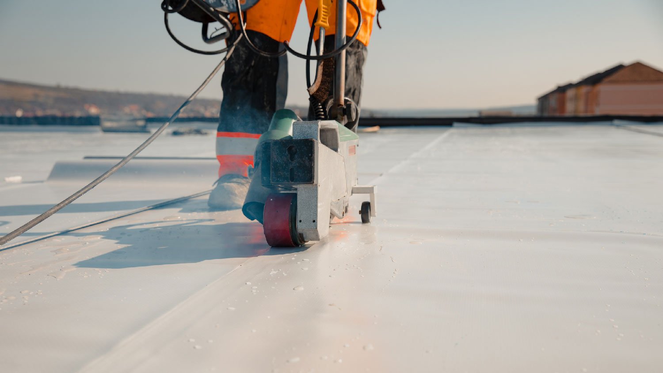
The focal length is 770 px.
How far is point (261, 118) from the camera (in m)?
2.761
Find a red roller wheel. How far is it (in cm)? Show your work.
Pixel: (281, 220)
Edge pixels: (279, 192), (283, 246)
Span in pixels = √((283 − 279)² + (246 − 192)²) = 54 px
Actual span ≈ 14.7 cm
Distance from the camera = focal length × actual span / span in pixels = 770 × 14.7 / 54 = 209.6 cm
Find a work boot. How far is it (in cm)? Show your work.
Pixel: (229, 192)
Edge pixels: (210, 208), (248, 177)
Span in pixels = √((248 − 210)² + (208 − 177)²) = 49 px
Actual span ≈ 17.0 cm
Distance from the camera = focal length × actual span / span in pixels = 770 × 17.0 / 49 = 267.1 cm
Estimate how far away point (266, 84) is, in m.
2.767
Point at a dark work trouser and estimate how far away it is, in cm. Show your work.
Pixel: (262, 97)
Edge pixels: (216, 138), (355, 41)
Span in pixels = √((355 − 216)² + (138 − 41)²) = 169 px
Actual span ≈ 60.5 cm
Distance from the camera = focal length × actual span / span in pixels = 770 × 60.5 / 169 = 275.7 cm
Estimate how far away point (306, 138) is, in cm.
204.8
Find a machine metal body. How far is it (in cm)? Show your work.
Pixel: (311, 178)
Edge pixels: (294, 244), (327, 120)
Span in pixels = √((327 − 294)² + (244 − 120)²) = 128 px
Actual span ≈ 34.7 cm
Distance from the camera = focal length × actual span / span in pixels = 770 × 34.7 / 128 = 208.7 cm
